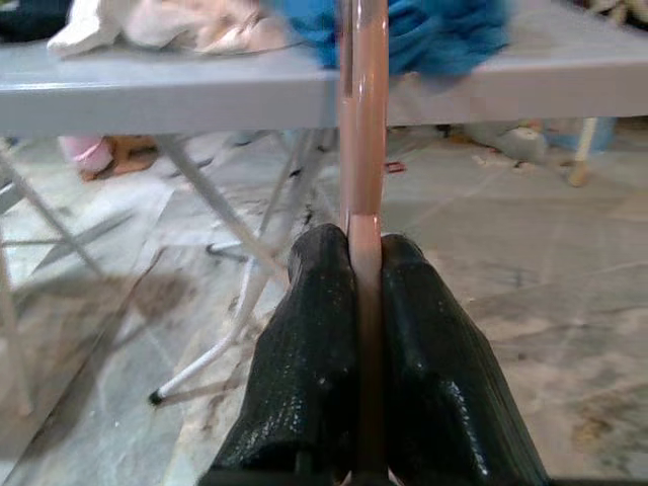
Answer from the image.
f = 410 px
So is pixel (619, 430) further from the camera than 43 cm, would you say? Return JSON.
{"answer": true}
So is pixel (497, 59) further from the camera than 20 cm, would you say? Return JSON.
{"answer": true}
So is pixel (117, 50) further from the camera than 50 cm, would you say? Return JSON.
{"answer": false}
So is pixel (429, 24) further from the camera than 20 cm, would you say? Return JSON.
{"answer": true}
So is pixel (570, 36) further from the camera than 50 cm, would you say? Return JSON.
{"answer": false}
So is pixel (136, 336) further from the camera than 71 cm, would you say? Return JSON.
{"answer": true}
